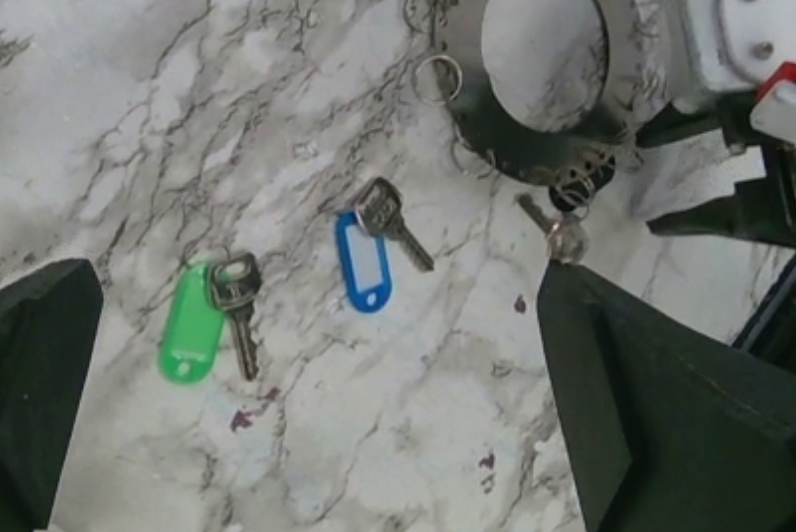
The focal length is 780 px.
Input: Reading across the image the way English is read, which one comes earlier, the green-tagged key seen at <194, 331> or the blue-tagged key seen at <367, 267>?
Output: The green-tagged key.
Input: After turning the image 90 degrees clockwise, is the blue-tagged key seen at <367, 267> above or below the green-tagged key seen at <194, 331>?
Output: Below.
